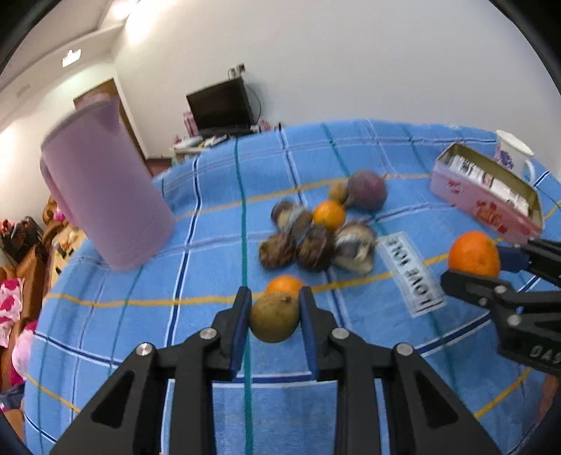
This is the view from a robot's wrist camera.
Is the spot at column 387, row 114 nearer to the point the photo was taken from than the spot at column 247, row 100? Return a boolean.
true
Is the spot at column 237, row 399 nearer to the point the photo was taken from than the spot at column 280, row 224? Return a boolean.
true
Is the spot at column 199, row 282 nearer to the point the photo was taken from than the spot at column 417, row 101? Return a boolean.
true
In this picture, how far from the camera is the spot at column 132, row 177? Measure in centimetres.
22.2 centimeters
